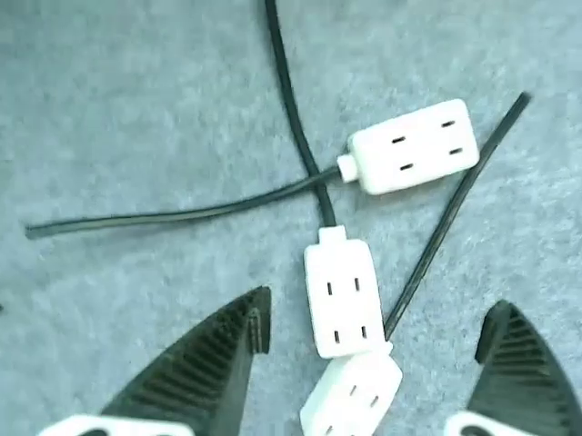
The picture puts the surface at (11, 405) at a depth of 20.0 centimetres.
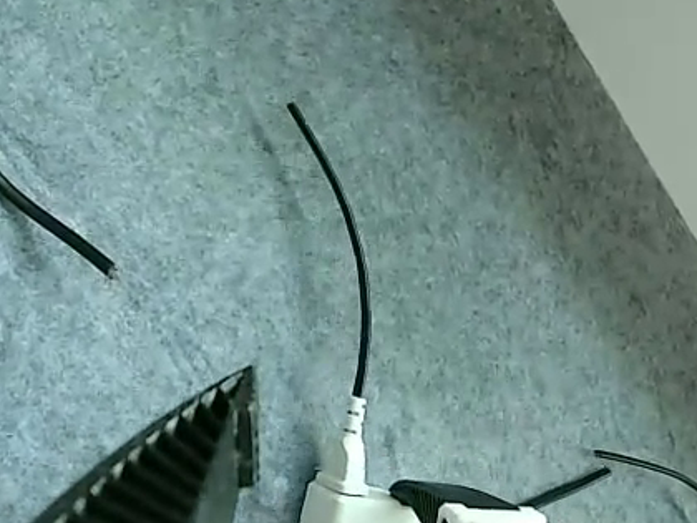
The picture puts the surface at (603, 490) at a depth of 40.8 centimetres.
